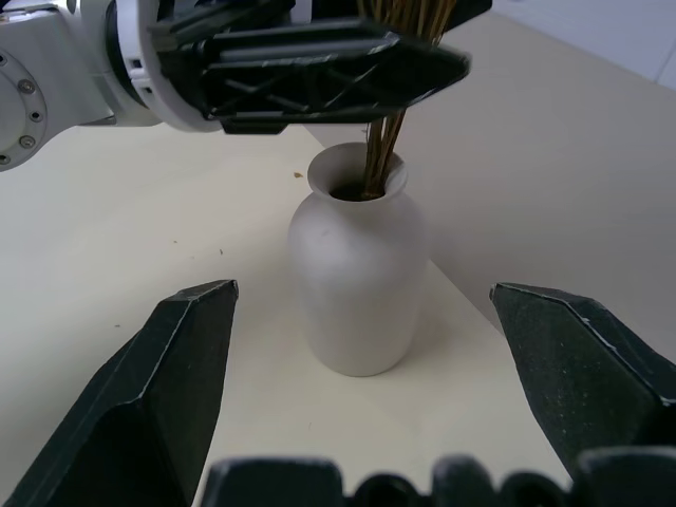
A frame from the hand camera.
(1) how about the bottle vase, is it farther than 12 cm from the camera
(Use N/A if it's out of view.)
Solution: yes
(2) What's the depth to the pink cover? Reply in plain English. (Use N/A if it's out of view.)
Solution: N/A
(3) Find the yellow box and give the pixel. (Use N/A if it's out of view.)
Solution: N/A
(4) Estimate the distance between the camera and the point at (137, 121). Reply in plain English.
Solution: Around 18.5 cm.
